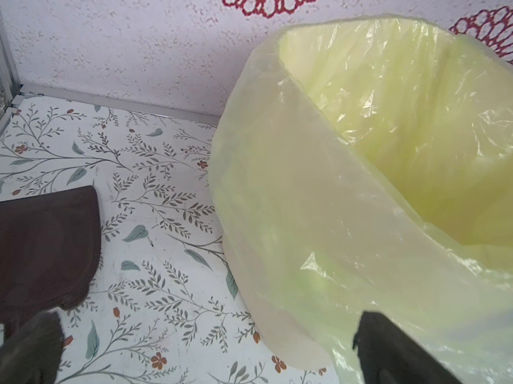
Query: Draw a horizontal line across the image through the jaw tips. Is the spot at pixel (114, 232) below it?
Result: no
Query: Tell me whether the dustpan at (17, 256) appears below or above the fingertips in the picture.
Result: above
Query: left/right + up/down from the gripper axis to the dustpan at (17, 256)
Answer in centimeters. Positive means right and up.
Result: (-21.0, -17.2)
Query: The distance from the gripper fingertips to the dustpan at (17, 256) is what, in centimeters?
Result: 34.3
